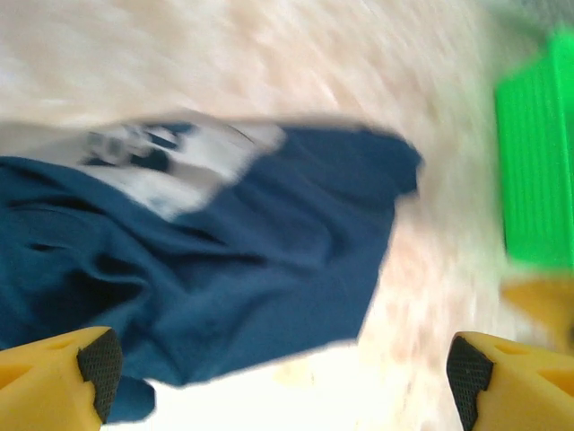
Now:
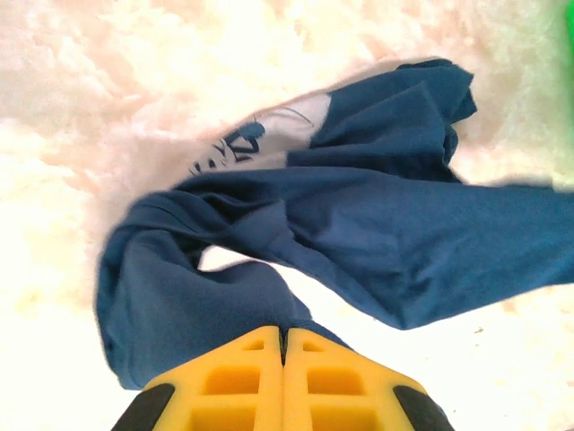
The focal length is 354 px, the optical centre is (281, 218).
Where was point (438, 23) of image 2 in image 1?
[397, 79]
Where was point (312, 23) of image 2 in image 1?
[280, 53]
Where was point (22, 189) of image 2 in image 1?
out of view
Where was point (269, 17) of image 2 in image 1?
[235, 36]
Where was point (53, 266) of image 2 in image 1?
out of view
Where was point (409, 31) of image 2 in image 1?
[371, 81]
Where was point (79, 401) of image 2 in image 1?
out of view
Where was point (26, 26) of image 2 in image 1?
out of view
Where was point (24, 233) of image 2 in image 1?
out of view
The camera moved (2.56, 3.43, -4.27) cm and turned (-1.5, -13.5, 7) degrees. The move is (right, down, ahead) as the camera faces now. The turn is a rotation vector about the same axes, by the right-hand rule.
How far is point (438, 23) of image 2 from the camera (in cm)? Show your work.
In image 1: (397, 79)
Lens distortion: small
Corrected for the turn = (397, 79) rotated by (1.5, 13.5, -7) degrees = (479, 32)
Parallax in x = 479 - 438 = 41 px
Pixels from centre = 479 - 281 = 198 px
Depth = (focal length * move right - pixels from centre * move ahead) / parallax = (354 * 2.56 - 198 * (-4.27)) / 41 = (906.24 - (-845.46)) / 41 = 1751.7 / 41 = 42.7 cm
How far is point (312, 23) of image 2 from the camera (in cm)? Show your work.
In image 1: (280, 53)
Lens distortion: small
Corrected for the turn = (280, 53) rotated by (1.5, 13.5, -7) degrees = (344, 34)
Parallax in x = 344 - 312 = 32 px
Pixels from centre = 344 - 281 = 63 px
Depth = (focal length * move right - pixels from centre * move ahead) / parallax = (354 * 2.56 - 63 * (-4.27)) / 32 = (906.24 - (-269.01)) / 32 = 1175.25 / 32 = 36.7 cm
